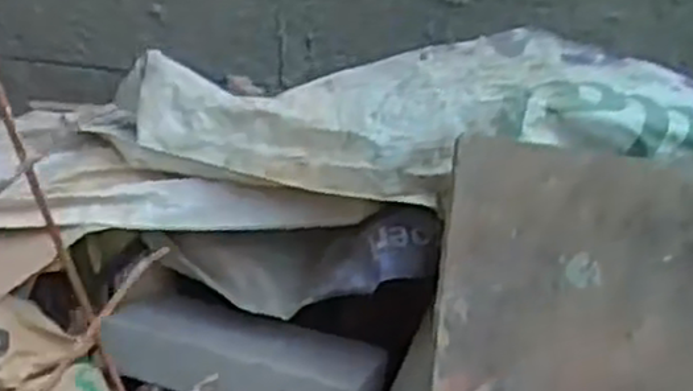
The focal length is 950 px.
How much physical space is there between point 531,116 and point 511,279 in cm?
18.0

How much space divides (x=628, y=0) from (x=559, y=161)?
581mm

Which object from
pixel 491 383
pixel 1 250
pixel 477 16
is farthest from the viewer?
pixel 477 16

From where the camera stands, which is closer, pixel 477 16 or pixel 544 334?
pixel 544 334

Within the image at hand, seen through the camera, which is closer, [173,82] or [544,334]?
[544,334]

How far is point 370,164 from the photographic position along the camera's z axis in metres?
1.06

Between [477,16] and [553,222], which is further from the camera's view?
[477,16]

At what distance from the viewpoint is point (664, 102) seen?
1075mm

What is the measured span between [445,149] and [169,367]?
17.80 inches

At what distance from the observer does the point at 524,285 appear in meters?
1.01

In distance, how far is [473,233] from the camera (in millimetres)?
1001

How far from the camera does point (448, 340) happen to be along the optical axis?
0.99 meters

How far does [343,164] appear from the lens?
1.07 m

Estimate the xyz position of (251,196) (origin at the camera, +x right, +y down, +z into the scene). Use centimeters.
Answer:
(-11.0, 0.1, 110.5)

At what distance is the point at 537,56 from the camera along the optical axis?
121.0 cm

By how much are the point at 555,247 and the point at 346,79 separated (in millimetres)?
339

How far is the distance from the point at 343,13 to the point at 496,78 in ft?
1.69

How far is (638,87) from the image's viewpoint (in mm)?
1118

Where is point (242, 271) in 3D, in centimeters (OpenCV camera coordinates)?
(-12.9, 9.4, 117.5)

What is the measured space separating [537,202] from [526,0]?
62.8cm

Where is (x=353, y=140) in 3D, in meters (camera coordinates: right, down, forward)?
(0.008, -0.061, 1.062)

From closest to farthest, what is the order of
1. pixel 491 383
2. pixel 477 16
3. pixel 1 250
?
1. pixel 491 383
2. pixel 1 250
3. pixel 477 16

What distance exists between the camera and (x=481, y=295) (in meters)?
1.00
